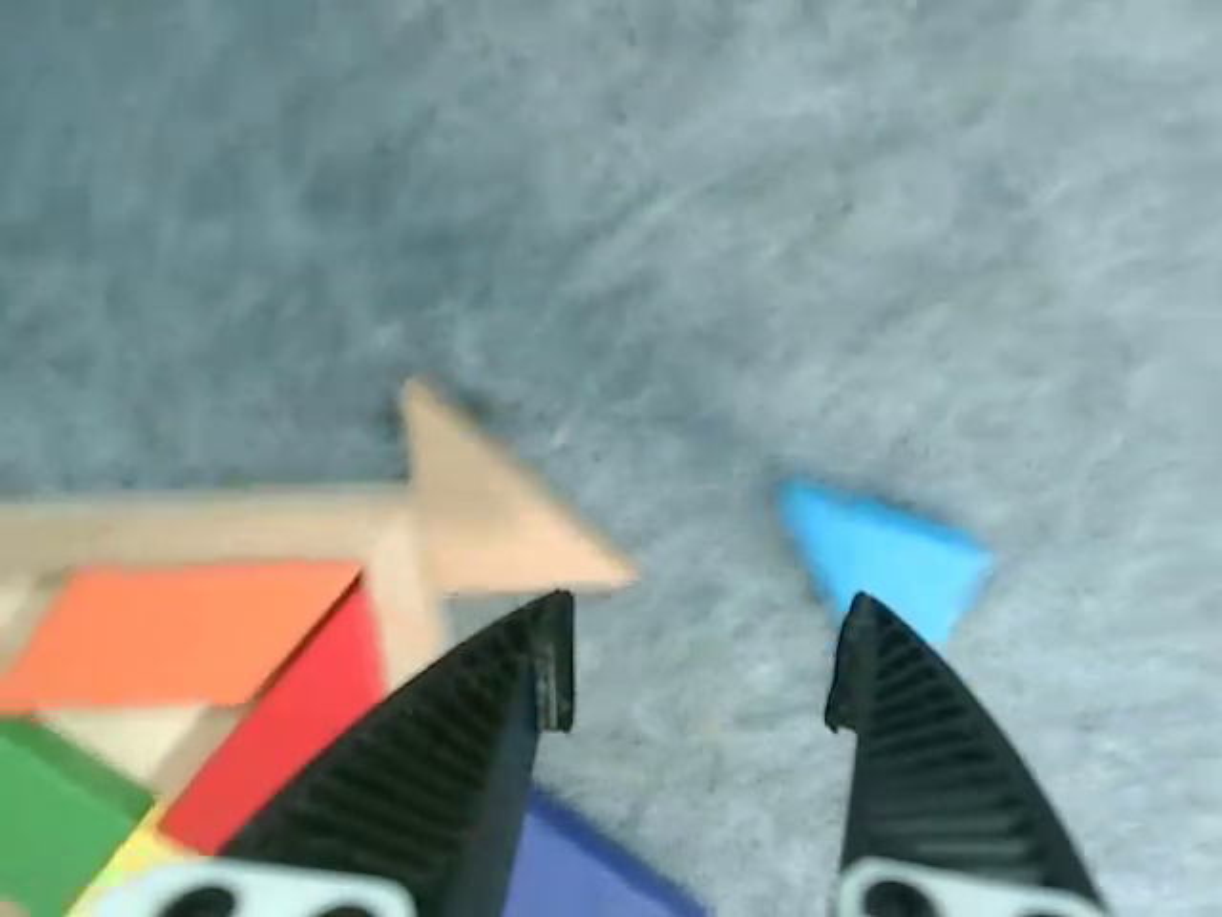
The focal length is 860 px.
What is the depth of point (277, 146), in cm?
12.5
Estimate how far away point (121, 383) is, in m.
0.14
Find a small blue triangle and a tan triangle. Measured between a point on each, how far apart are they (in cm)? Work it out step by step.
Small blue triangle: pixel (923, 568), depth ≈ 13.8 cm
Tan triangle: pixel (499, 533), depth ≈ 13.7 cm
Gap in the image plane ≈ 6.8 cm
Depth gap = 13.8 - 13.7 = 0.1 cm
Distance = √(gap in the image plane² + depth gap²) = √(6.8² + 0.1²) = 6.8 cm
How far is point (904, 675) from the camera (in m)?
0.10
